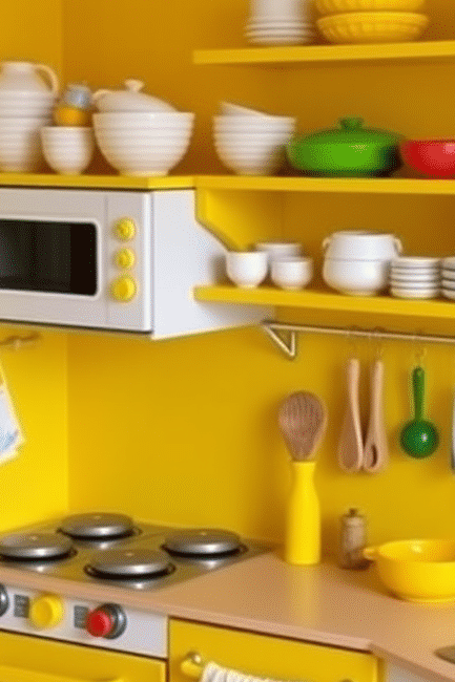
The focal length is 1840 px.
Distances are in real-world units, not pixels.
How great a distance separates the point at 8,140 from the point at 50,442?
2.25 ft

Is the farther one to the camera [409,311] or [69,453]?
[69,453]

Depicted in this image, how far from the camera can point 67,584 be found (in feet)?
11.0

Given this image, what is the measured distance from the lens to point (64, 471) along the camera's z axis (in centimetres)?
397

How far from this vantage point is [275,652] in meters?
3.08

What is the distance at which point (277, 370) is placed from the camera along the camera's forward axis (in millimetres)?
3605

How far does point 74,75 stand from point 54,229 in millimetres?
512

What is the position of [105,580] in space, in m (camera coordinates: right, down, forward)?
(-0.22, 0.44, 3.35)

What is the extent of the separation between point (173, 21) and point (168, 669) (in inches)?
51.1

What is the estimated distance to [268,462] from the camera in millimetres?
3637

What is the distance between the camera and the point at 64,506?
397 centimetres

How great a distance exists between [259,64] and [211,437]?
0.76 metres

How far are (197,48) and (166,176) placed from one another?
1.29 feet

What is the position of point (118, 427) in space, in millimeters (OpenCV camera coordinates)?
(-229, 182, 3870)

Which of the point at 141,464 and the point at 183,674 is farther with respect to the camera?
the point at 141,464

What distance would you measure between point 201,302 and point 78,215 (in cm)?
28

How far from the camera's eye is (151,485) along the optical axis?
12.6 ft

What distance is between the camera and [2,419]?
12.4 feet

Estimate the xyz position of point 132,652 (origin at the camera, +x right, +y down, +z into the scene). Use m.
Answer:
(-0.17, 0.56, 3.27)

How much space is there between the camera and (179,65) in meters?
3.70
